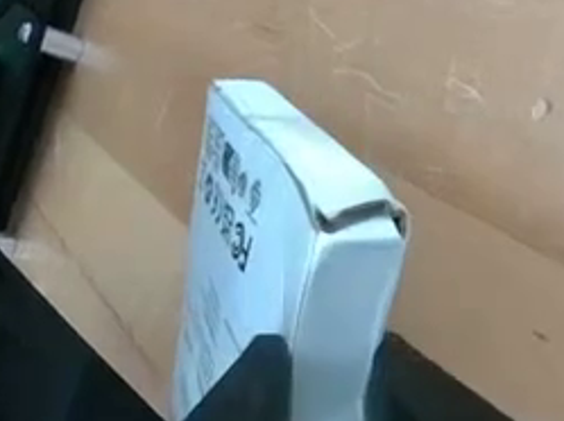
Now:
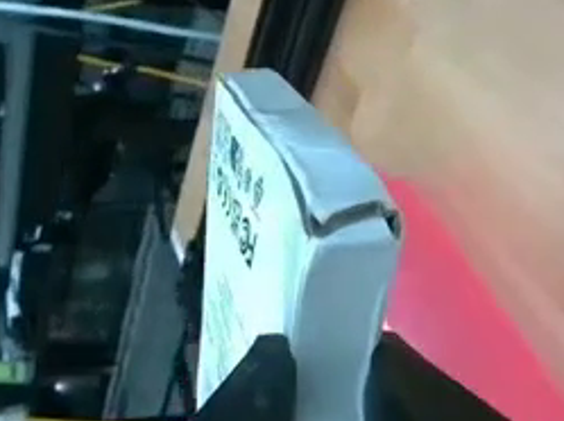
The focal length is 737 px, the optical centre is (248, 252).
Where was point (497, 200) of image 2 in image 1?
out of view
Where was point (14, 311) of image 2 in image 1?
out of view
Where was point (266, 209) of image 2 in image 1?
moved
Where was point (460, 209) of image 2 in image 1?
out of view
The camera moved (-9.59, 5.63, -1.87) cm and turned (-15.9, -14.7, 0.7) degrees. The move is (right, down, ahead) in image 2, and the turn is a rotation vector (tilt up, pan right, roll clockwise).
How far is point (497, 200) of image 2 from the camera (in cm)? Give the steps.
In image 1: out of view, so can't triangulate
Estimated depth ≈ 31.2 cm
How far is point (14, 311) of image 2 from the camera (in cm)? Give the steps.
In image 1: out of view, so can't triangulate
Estimated depth ≈ 220.0 cm
